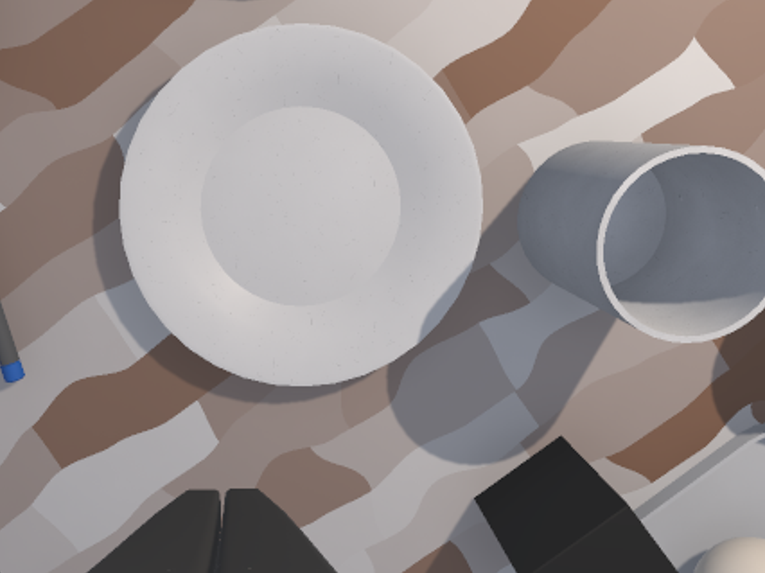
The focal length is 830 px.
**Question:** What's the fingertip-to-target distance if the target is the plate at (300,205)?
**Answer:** About 12.2in

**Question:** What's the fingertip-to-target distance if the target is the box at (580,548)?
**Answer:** About 11.8in

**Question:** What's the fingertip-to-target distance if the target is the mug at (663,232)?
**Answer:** About 15.2in

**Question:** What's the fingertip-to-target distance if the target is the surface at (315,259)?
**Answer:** About 12.2in

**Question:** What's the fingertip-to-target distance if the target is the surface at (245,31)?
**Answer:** About 13.2in

